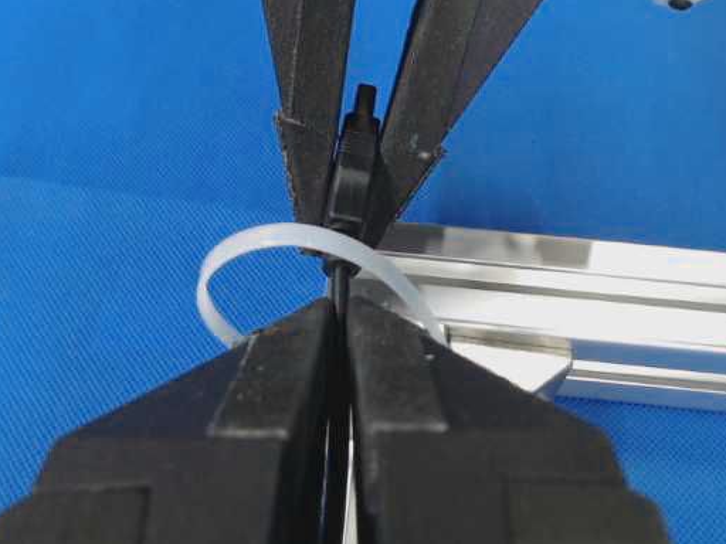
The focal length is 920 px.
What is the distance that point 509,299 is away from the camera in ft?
0.69

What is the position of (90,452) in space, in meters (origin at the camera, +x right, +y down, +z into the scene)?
(-0.026, 0.017, 0.086)

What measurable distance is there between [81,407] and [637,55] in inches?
8.26

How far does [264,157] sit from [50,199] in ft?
0.20

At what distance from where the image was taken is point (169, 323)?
0.776ft

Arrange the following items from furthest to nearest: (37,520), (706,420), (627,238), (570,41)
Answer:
(570,41), (627,238), (706,420), (37,520)

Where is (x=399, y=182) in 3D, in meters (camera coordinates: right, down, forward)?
(0.006, -0.016, 0.166)

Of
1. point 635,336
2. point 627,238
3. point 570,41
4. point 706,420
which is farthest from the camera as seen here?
point 570,41

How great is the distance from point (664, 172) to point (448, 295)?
0.10 meters

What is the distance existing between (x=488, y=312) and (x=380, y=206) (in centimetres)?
5.1

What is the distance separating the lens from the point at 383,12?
315 millimetres

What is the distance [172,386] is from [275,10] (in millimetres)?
67

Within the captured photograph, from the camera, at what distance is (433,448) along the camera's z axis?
0.09 m

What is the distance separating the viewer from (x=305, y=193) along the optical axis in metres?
0.17

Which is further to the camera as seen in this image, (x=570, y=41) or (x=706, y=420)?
(x=570, y=41)

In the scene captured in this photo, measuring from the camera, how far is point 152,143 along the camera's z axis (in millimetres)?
273

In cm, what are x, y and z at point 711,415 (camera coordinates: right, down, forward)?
(8.6, 3.6, 23.0)

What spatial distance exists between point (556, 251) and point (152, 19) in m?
0.17

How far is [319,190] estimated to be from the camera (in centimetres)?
16.4

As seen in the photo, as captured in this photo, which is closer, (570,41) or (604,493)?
(604,493)

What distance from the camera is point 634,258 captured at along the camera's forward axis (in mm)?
219

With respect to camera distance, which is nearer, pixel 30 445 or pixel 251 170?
pixel 30 445

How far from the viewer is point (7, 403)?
22.1 cm
